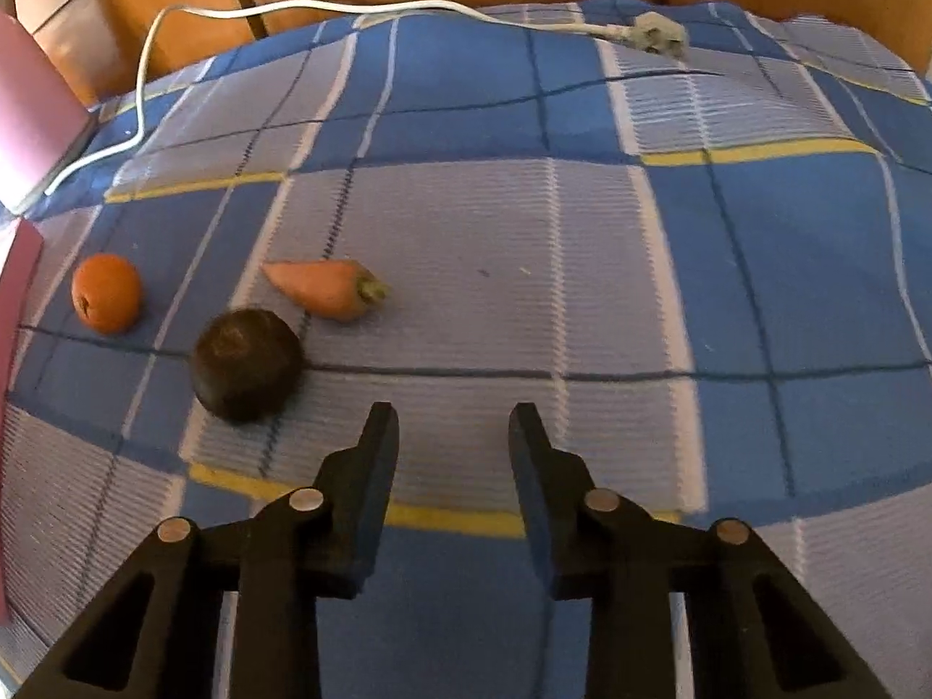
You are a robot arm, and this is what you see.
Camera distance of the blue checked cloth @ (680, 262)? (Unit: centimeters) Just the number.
15.5
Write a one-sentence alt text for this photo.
A black two-fingered gripper reaches over a blue checked cloth holding a small carrot, a dark round fruit and a small orange fruit.
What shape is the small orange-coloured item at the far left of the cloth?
Round, like a ball
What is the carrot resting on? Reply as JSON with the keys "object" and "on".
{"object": "carrot", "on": "checked cloth"}
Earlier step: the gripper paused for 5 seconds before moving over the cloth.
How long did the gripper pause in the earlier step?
5 seconds
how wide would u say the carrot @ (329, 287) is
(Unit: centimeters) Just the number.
2.2
